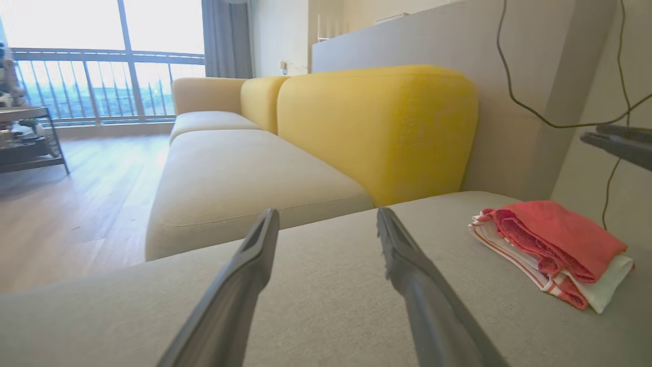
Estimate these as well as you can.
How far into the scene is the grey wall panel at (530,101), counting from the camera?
Close to 24.8 in.
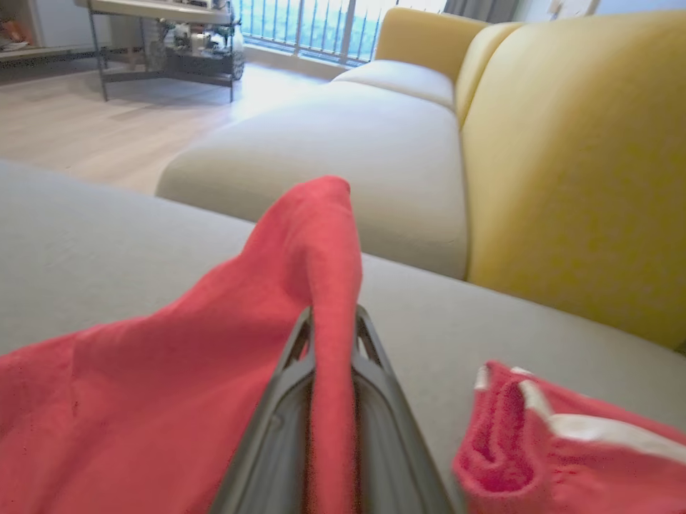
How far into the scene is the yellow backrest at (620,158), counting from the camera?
Close to 16.3 in.
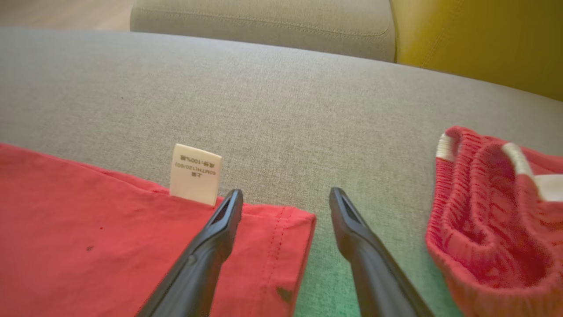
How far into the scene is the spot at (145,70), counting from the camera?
Close to 8.8 in.
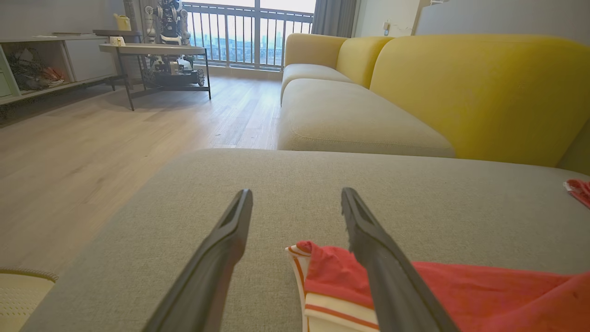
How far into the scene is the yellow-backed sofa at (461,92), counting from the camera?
Close to 29.9 in.
